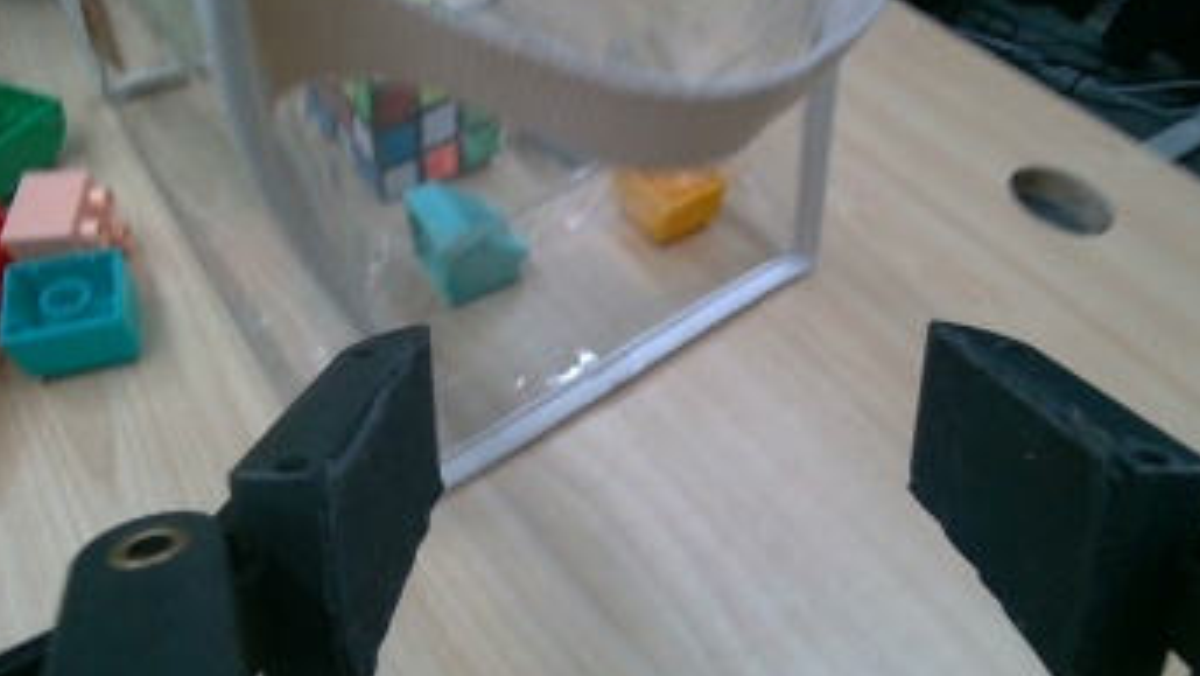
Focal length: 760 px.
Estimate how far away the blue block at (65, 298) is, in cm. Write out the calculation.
True size ~ 3.7 cm
Edge pixels: (59, 256), (77, 370)
Size in the image = sqrt((77 - 59)**2 + (370 - 256)**2) = 115 px
Distance = focal length * true size / size in the image = 760 * 3.7 / 115 = 24.5 cm
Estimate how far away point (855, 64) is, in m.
0.420
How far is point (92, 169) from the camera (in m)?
0.299
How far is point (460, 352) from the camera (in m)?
0.263
